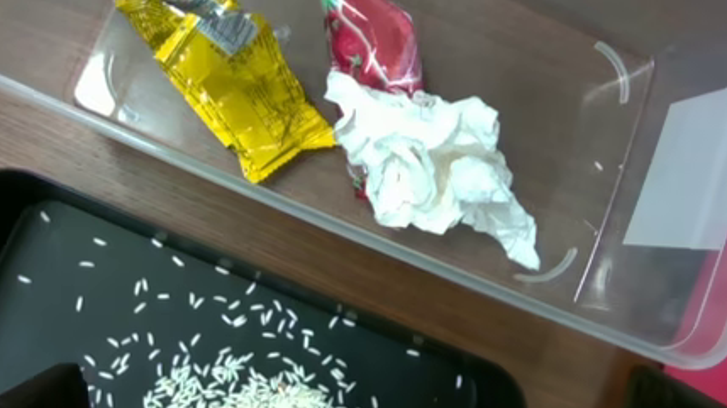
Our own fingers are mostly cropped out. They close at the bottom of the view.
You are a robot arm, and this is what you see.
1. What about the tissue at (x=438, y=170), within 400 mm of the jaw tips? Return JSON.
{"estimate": true}
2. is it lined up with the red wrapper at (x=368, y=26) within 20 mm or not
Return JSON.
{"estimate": false}
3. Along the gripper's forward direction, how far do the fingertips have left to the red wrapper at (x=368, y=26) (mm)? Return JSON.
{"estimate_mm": 198}
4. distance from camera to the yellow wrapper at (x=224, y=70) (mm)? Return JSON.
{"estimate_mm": 243}
